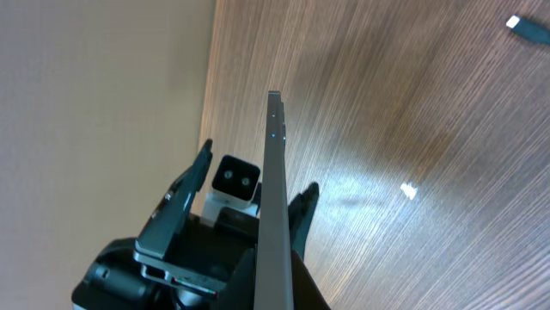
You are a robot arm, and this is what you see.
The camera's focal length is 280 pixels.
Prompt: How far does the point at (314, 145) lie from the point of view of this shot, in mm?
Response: roughly 411 millimeters

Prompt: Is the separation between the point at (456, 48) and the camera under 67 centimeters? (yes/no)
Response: yes

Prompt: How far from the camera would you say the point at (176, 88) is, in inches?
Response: roughly 19.0 inches

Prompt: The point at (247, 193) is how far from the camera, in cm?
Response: roughly 27.2 centimeters

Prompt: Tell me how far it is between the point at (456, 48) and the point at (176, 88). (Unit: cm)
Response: roughly 40.6 centimeters

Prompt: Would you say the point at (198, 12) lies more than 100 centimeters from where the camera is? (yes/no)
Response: no

